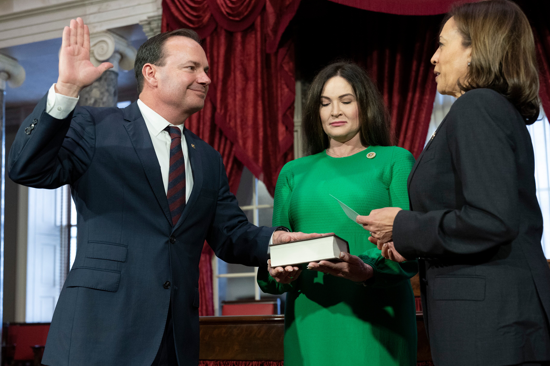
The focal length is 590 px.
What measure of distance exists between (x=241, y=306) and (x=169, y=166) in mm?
3644

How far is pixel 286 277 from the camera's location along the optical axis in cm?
195

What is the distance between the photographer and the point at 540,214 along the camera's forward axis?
4.79 feet

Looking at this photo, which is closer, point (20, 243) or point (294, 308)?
point (294, 308)

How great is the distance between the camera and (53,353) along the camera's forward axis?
5.55 feet

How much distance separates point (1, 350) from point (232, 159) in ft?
12.4

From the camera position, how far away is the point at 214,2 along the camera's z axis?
18.1 ft

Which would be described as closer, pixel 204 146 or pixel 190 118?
pixel 204 146

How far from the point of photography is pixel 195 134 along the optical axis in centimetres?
220

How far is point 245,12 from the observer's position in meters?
5.46

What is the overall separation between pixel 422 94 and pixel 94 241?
14.0 feet

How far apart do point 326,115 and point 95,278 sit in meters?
1.06

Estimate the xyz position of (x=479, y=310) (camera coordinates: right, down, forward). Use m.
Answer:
(0.47, 0.29, 1.35)

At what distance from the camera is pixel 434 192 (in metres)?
1.51

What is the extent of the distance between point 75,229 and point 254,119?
492 cm

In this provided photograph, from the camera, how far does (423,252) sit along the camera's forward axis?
142cm

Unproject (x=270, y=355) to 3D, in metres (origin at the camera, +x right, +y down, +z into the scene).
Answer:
(-0.02, 0.87, 2.96)

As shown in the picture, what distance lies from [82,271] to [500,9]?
138 cm

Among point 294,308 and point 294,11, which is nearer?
point 294,308

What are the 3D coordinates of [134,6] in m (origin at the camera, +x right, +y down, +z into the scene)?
(-1.42, -1.79, 5.90)

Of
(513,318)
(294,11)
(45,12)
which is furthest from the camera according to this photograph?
(45,12)

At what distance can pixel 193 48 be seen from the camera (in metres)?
2.26

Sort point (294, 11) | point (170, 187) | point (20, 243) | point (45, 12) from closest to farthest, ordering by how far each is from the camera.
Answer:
point (170, 187) < point (294, 11) < point (45, 12) < point (20, 243)
